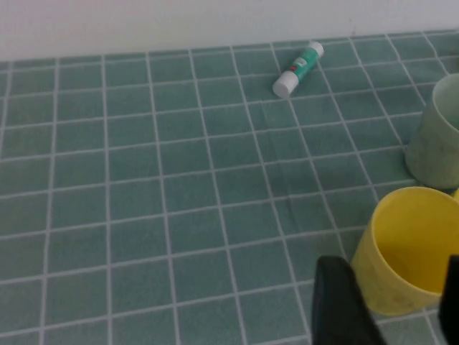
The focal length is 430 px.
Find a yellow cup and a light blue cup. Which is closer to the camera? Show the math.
Yellow cup: pixel (410, 238), depth ≈ 34.3 cm
Light blue cup: pixel (432, 152), depth ≈ 37.7 cm
Compare the depths: 34.3 < 37.7
Answer: yellow cup
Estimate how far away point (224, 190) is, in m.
0.400
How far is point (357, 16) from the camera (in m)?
0.526
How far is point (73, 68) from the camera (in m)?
0.482
